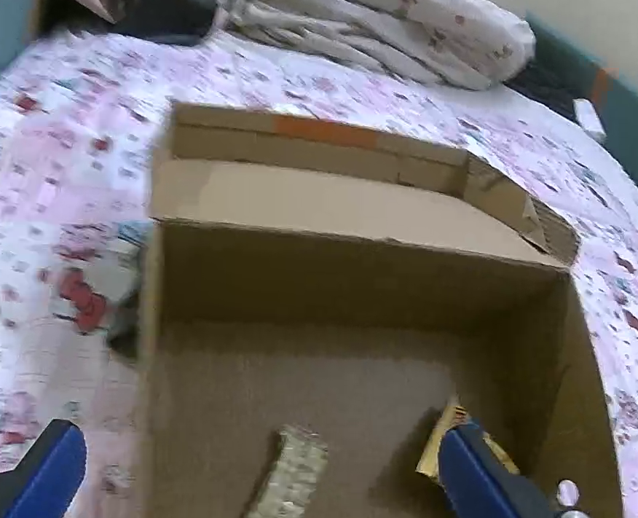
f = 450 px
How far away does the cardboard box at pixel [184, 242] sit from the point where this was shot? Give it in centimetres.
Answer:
That's 21.7 centimetres.
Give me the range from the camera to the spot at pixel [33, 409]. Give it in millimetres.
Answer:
The camera is 237 millimetres from the spot at pixel [33, 409].
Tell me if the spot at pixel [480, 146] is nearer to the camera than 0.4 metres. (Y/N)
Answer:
N
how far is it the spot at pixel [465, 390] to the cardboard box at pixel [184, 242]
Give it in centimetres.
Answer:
Around 24.0 centimetres, point to point.
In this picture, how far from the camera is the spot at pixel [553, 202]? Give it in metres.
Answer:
It's about 0.664 metres away.
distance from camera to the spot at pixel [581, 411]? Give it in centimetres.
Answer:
Estimated at 26.0 centimetres.
